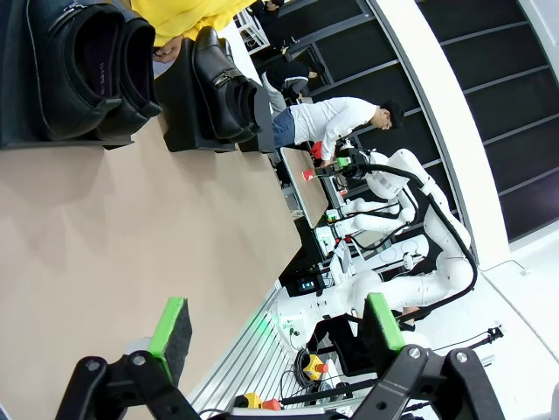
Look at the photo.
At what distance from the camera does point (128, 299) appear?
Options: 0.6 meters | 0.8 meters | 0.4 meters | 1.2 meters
0.4 meters

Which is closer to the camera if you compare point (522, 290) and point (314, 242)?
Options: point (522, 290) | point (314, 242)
point (314, 242)

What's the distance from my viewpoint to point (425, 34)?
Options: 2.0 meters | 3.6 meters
3.6 meters

